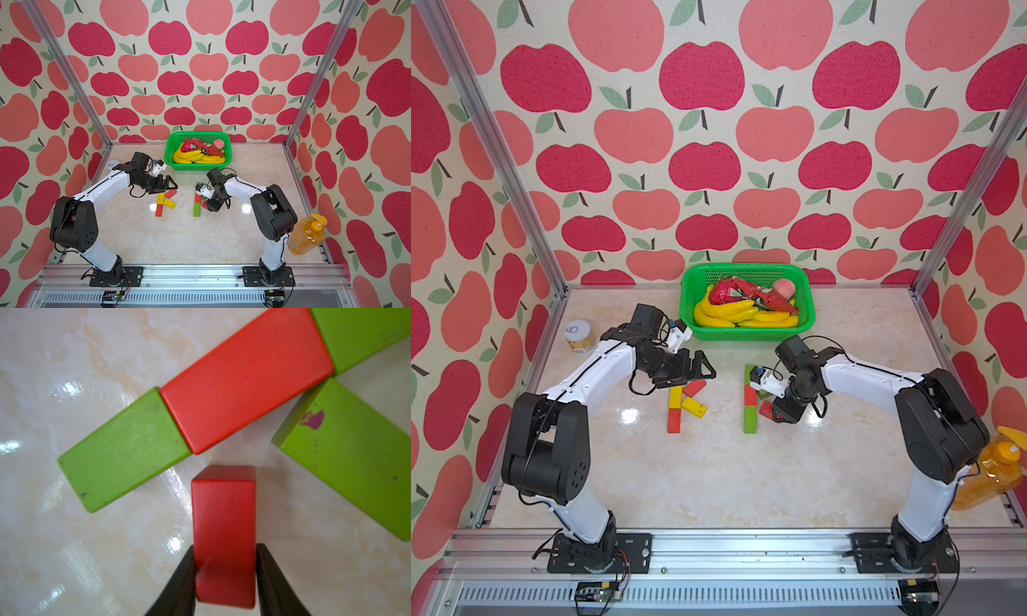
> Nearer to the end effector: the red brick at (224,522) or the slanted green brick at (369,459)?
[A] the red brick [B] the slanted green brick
A
